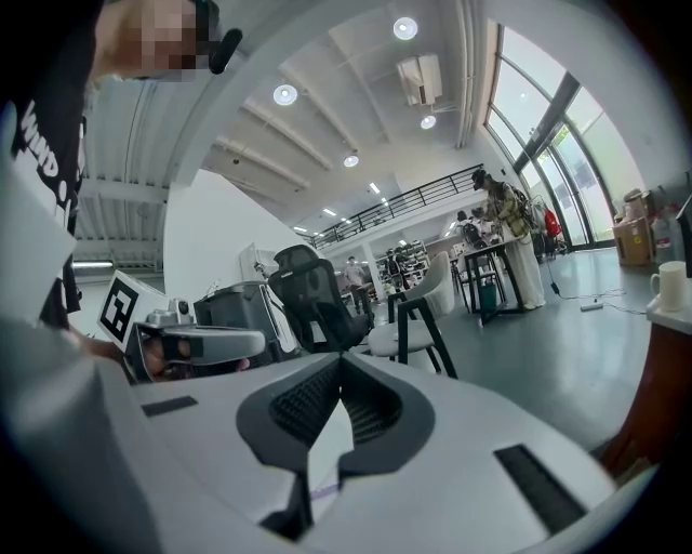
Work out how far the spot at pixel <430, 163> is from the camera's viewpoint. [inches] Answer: It's about 191.1 in away.
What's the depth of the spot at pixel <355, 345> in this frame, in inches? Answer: 41.7 in or so.
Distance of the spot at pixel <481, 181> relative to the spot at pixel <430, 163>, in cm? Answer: My estimate is 505.6 cm.
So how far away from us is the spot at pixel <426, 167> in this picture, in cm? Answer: It's 495.1 cm away.
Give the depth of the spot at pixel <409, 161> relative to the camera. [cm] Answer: Its depth is about 512.6 cm.
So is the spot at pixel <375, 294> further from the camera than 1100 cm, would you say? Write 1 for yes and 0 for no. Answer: 0
